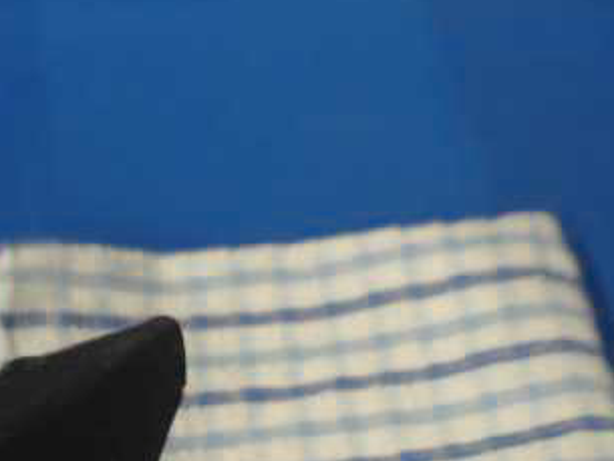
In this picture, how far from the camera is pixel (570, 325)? 35.9 cm
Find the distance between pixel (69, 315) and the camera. 37.3 cm
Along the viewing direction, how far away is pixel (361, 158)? 42.2 cm
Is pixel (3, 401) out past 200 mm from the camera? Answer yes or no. no
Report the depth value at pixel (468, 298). 36.9 cm
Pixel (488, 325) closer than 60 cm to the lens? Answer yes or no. yes
